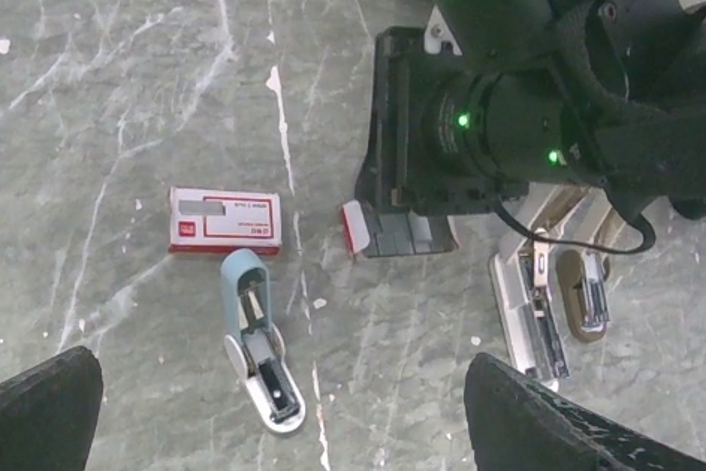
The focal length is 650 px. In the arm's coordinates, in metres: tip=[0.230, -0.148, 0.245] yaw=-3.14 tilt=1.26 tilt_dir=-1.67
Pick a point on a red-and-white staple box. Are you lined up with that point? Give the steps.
Red-and-white staple box: pixel (225, 217)
Going straight down, the gripper lands at: (166, 456)
Error right in the image ≈ 0.020 m
Error up in the image ≈ 0.142 m
Image right, in the arm's axes = (cos(yaw), sin(yaw)) = (cos(-3.14), sin(-3.14)) = (-1.000, -0.002)
Image up, in the arm's axes = (-sin(yaw), cos(yaw)) = (0.002, -1.000)
Move = error right · image right + error up · image up = 0.020 · (-1.000, -0.002) + 0.142 · (0.002, -1.000) = (-0.020, -0.142) m
Target = tip + move = (0.230, -0.148) + (-0.020, -0.142) = (0.210, -0.290) m
Length of the move = √((-0.020)² + (-0.142)²) = 0.143 m
Lined up (within 0.02 m)? 0.143 ≥ 0.02, so no
